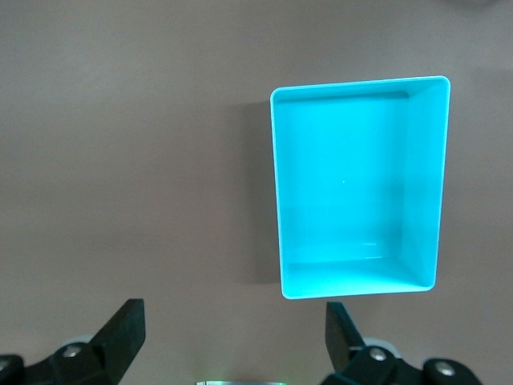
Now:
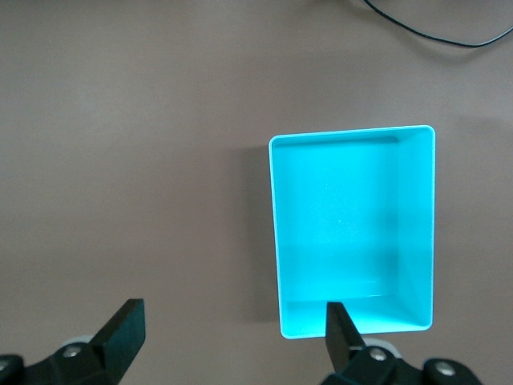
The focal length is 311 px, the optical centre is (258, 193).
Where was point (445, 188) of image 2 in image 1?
[456, 148]
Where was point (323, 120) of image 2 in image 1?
[329, 73]
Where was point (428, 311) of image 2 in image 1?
[431, 273]
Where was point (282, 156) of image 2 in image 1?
[284, 112]
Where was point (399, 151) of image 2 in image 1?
[410, 108]
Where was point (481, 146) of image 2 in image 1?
[499, 101]
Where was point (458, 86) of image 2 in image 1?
[479, 33]
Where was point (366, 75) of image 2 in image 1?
[378, 22]
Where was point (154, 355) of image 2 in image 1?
[156, 315]
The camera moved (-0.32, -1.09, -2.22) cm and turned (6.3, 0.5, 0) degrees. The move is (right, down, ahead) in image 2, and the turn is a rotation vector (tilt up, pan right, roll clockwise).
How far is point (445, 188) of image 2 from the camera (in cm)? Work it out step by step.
Match in image 1: (456, 148)
Lens distortion: small
Without the rotation = (456, 148) rotated by (-6.3, -0.5, 0) degrees = (450, 183)
Shift in x = 450 - 445 = 5 px, too small to triangulate
Estimated depth ≈ 55.5 cm
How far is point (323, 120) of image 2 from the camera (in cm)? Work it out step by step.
Match in image 1: (329, 73)
Lens distortion: small
Without the rotation = (329, 73) rotated by (-6.3, -0.5, 0) degrees = (324, 111)
Shift in y = 111 - 120 = -9 px, too small to triangulate
Estimated depth ≈ 54.1 cm
